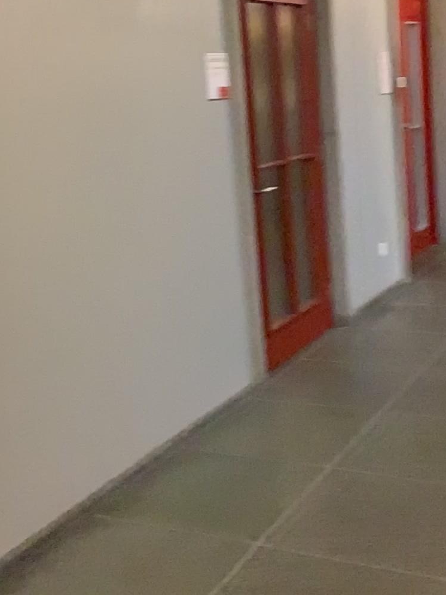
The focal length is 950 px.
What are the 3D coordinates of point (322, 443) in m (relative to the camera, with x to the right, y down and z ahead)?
(0.42, 0.61, 4.12)

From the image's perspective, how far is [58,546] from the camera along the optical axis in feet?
11.0

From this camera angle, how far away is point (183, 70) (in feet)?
14.2

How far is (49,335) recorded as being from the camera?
11.4 feet

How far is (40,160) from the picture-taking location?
11.1 feet

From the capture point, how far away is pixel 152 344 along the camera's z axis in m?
4.14

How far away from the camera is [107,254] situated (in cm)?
381

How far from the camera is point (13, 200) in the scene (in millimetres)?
3270

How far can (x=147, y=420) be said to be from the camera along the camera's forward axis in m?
4.11

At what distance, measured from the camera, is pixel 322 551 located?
3.20 meters
